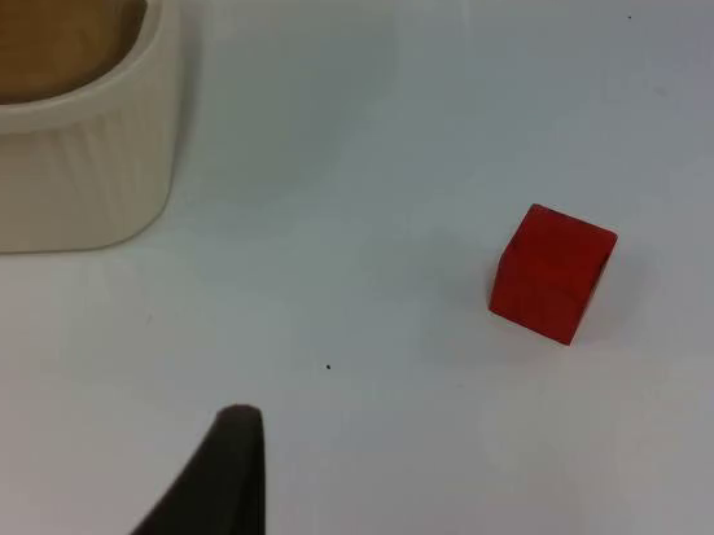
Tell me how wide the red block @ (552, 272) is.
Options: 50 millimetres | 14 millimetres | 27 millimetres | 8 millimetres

50 millimetres

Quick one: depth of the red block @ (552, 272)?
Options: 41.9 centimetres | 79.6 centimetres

41.9 centimetres

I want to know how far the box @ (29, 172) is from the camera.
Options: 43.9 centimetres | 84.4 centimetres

43.9 centimetres

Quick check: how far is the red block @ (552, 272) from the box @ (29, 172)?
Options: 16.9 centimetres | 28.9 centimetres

28.9 centimetres

